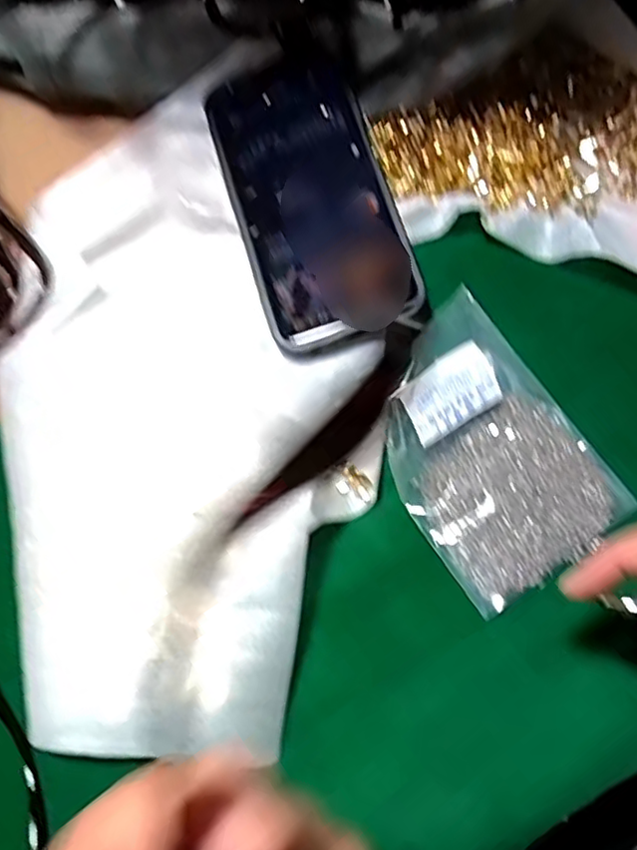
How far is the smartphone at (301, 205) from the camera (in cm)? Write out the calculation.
Edges: (262, 66), (358, 336)
Physical span parallel to the image plane: about 15.0 cm
Span in pixels = sqrt((358 - 262)^2 + (336 - 66)^2) = 287 px
Focal length: about 660 px
Depth = focal length * physical span / span in pixels = 660 * 15.0 / 287 = 34.5 cm
